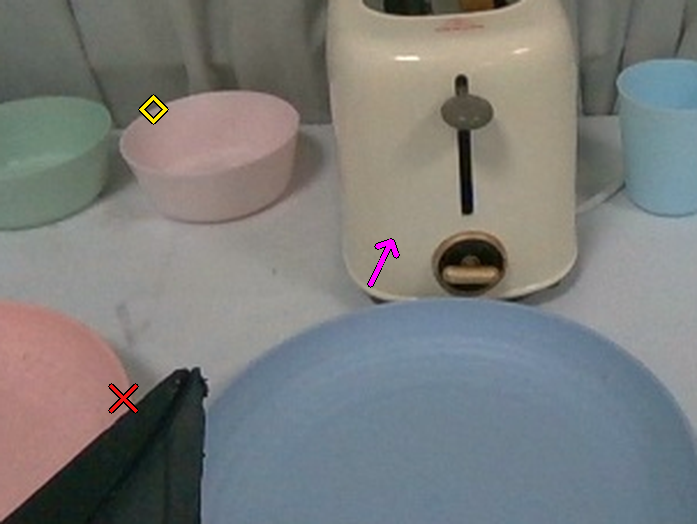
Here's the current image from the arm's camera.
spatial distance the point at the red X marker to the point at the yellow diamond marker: 28 cm
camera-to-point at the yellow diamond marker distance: 67 cm
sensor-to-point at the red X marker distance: 45 cm
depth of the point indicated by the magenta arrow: 50 cm
